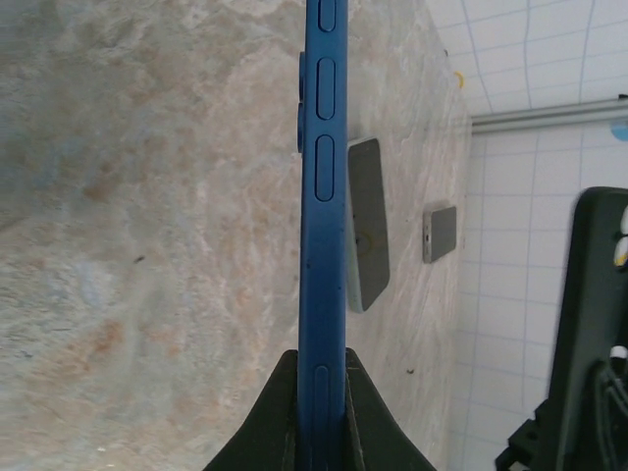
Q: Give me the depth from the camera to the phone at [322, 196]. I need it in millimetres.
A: 69 millimetres
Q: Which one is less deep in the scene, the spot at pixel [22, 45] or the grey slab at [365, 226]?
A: the spot at pixel [22, 45]
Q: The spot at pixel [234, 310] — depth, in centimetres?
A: 21.6 centimetres
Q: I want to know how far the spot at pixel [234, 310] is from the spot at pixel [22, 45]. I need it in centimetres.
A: 14.7 centimetres
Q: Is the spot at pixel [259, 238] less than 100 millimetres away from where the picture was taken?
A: no
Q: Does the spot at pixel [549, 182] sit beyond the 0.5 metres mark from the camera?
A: yes
